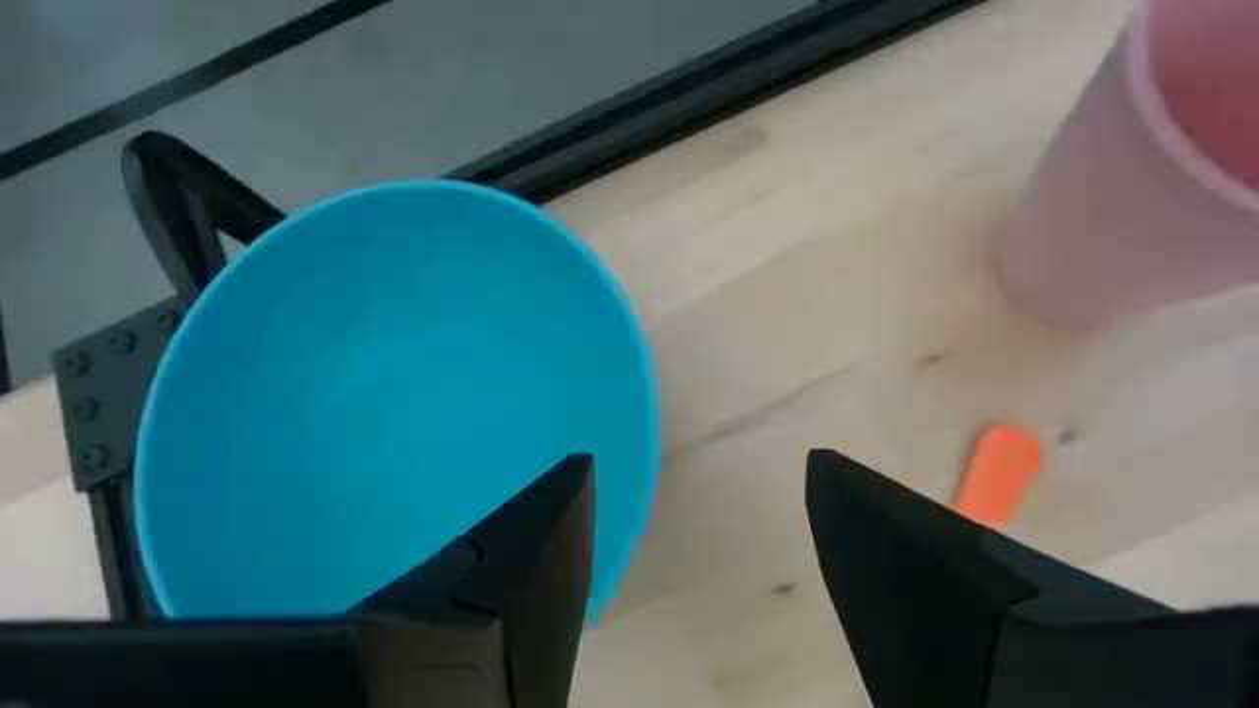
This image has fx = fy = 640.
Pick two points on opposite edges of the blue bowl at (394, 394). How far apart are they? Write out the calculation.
Actual size ≈ 14.7 cm
Edge pixels: (148, 395), (657, 410)
Size in the image = √((657 − 148)² + (410 − 395)²) = 509 px
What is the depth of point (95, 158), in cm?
138.9
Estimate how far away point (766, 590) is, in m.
0.23
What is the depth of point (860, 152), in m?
0.26
